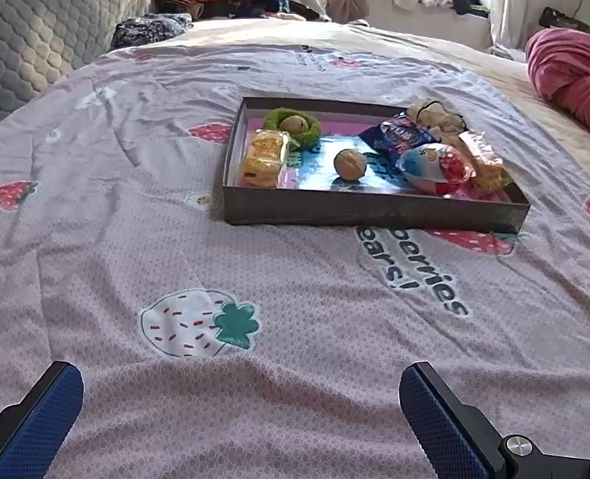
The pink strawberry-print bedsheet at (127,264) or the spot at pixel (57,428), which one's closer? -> The nearer one is the spot at pixel (57,428).
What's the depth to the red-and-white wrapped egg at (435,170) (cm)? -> I'd estimate 35 cm.
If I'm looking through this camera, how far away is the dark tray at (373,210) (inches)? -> Roughly 13 in from the viewpoint.
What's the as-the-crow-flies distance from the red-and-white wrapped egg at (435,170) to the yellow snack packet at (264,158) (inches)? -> Roughly 7 in in a straight line.
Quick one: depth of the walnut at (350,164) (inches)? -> I'd say 15 in.
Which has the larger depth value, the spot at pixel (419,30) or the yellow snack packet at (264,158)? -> The spot at pixel (419,30), it's more distant.
